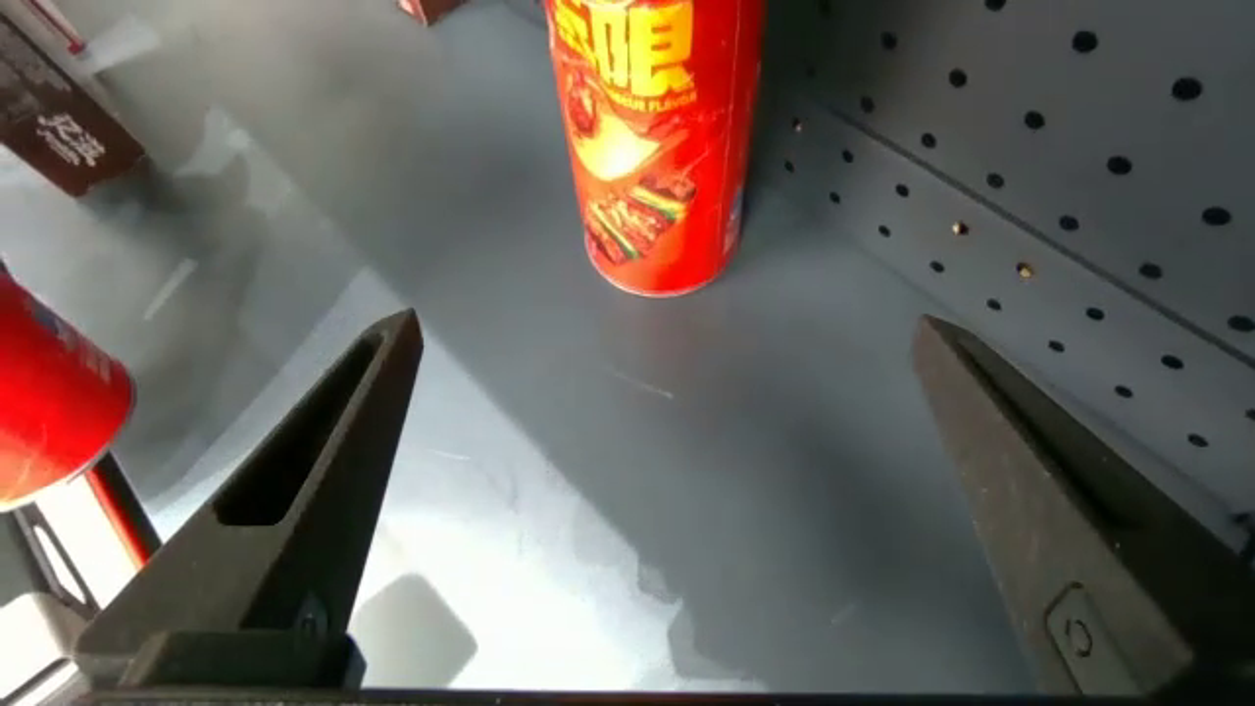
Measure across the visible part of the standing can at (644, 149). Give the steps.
True size ≈ 6.1 cm
Edges: (569, 149), (750, 149)
Size in pixels = 750 - 569 = 181 px
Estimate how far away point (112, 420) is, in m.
0.224
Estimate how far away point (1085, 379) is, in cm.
23.1
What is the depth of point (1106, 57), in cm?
15.8
